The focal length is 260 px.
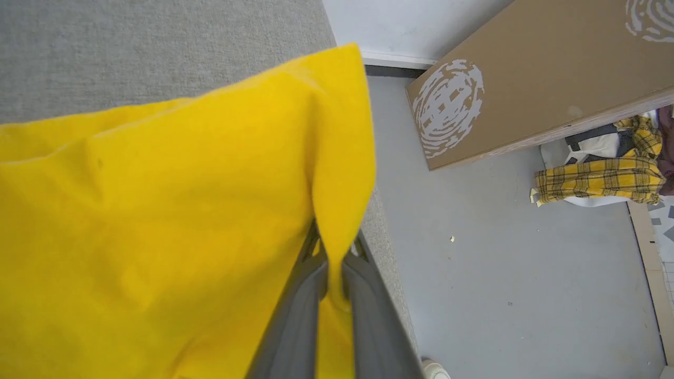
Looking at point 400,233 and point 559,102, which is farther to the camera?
point 400,233

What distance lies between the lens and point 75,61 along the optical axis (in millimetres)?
118

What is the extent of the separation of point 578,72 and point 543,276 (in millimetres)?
655

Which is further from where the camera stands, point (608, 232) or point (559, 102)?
point (608, 232)

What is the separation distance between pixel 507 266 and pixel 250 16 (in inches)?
33.48

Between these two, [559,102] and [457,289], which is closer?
[559,102]

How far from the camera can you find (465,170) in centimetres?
73.1

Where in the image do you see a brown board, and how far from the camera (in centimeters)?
[537, 73], 43.5 centimeters

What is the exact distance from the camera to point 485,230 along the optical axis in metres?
0.717

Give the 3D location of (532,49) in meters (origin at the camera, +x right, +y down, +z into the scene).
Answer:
(0.341, -0.240, 0.434)

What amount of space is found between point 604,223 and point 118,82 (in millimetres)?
1489

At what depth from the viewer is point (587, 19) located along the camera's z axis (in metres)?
0.362

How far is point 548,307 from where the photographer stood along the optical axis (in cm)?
76.2

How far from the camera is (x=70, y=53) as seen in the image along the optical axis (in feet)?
0.387

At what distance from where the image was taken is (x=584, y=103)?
1.266 ft

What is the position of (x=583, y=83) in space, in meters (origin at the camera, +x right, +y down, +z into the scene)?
(0.384, -0.161, 0.383)

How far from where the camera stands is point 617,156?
2.247ft

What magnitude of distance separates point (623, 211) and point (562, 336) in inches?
29.16
